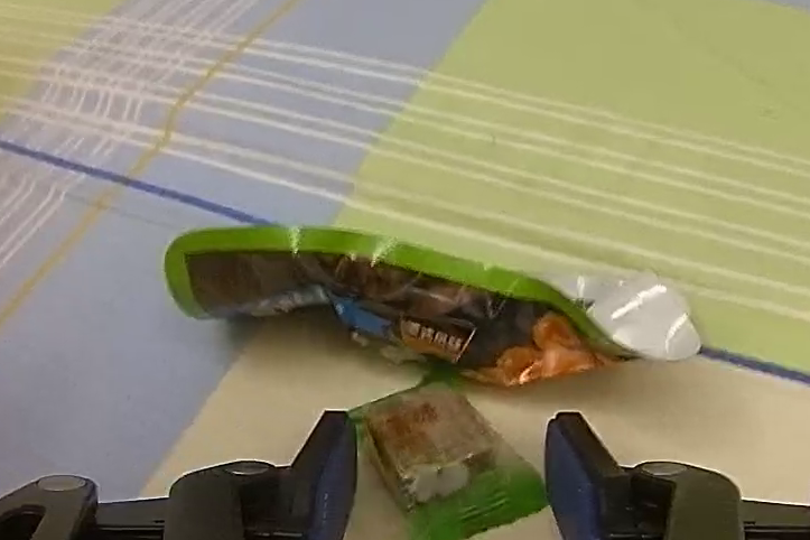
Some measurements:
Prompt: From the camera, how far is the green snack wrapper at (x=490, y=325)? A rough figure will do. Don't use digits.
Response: seventeen centimetres

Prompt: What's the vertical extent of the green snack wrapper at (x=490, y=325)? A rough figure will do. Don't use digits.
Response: three centimetres

